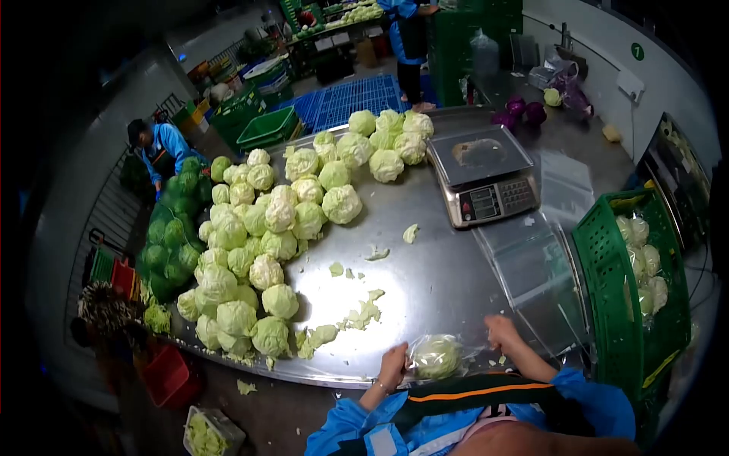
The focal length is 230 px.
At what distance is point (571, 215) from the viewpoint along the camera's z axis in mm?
634

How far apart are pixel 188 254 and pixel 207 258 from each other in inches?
13.17

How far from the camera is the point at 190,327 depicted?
31.17 inches

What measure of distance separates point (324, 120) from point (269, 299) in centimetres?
274.7

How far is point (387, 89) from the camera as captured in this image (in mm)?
2977

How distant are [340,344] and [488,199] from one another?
25.55 inches

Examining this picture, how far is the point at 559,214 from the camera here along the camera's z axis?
0.652 metres

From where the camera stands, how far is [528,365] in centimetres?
31.4

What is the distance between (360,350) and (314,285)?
0.909ft

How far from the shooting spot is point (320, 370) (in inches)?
23.53

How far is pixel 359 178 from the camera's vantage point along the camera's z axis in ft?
3.390

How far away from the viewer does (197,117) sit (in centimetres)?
526.5

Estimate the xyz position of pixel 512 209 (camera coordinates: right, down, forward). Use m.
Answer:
(0.467, -0.039, 0.679)

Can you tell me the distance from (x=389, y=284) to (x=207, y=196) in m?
1.230

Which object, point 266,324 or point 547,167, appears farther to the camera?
point 547,167

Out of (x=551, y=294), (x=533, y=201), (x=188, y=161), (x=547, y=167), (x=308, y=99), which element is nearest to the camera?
(x=551, y=294)

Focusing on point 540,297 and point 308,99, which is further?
point 308,99

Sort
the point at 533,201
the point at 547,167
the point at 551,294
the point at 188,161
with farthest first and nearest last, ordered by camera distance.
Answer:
1. the point at 188,161
2. the point at 547,167
3. the point at 533,201
4. the point at 551,294

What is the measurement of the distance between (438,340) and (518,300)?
11.51 inches

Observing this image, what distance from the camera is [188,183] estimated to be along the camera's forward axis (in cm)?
104.6

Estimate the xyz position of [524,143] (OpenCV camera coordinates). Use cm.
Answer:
(71.5, -36.4, 88.5)

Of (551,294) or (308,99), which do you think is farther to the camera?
(308,99)

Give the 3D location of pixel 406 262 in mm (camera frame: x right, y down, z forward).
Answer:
(106, 130, 722)
